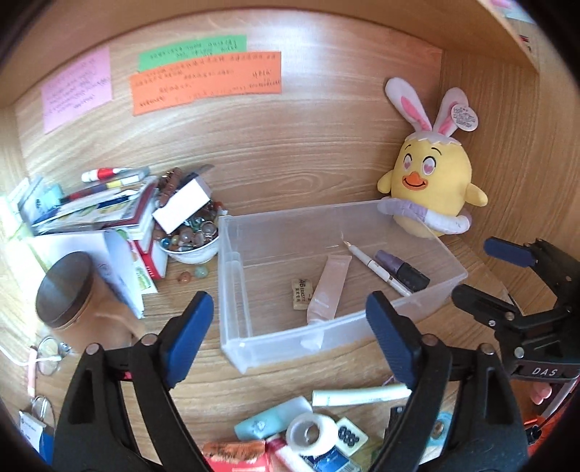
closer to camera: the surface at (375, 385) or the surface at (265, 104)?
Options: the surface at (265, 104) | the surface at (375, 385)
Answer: the surface at (375, 385)
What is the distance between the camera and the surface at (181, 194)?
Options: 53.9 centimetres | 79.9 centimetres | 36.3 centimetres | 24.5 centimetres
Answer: 24.5 centimetres
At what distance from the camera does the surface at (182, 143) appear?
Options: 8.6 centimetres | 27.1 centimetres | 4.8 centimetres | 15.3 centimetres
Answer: 27.1 centimetres
